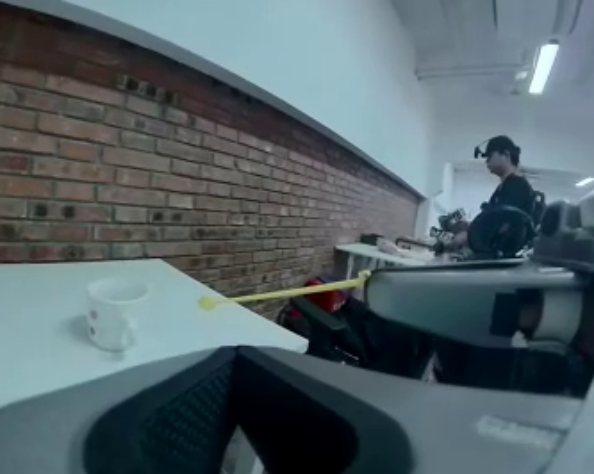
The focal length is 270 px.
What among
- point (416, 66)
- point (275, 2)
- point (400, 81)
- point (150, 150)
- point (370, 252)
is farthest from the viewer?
point (416, 66)

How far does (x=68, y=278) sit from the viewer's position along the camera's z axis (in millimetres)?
495

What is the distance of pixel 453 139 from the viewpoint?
406.8 cm

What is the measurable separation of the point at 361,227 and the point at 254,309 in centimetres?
141.8

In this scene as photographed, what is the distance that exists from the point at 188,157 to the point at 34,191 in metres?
0.515

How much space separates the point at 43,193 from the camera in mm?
495

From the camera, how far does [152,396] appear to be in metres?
0.061

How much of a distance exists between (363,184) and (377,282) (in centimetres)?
228.5

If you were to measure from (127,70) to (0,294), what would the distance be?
27.76 inches

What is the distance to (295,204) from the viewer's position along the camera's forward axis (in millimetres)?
1491

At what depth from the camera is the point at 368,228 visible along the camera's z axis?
8.669 feet

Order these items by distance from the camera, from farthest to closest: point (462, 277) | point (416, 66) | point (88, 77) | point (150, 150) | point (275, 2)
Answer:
point (416, 66) → point (275, 2) → point (150, 150) → point (88, 77) → point (462, 277)

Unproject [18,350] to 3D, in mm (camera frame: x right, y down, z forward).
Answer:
(-378, 174, 237)

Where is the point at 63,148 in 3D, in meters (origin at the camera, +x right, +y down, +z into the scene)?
(-0.605, -0.237, 0.515)

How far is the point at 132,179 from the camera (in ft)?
2.324

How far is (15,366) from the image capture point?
211 mm

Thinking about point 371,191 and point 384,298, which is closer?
point 384,298

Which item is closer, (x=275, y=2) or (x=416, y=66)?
(x=275, y=2)

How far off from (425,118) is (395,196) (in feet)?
4.813

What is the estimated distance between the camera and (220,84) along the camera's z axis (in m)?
0.920

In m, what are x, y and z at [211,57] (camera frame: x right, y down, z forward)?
(-0.242, -0.564, 0.709)

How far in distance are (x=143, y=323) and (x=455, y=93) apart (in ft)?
16.112

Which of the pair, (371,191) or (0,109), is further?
(371,191)
